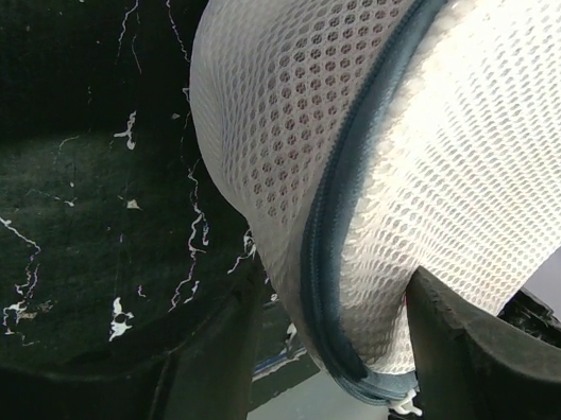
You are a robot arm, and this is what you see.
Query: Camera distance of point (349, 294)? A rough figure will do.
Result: It's roughly 115mm from the lens.
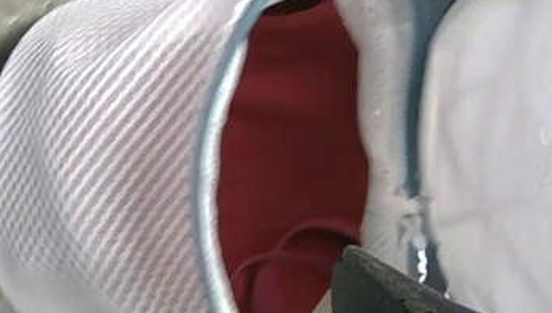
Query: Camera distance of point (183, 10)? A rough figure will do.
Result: It's roughly 211mm from the lens.
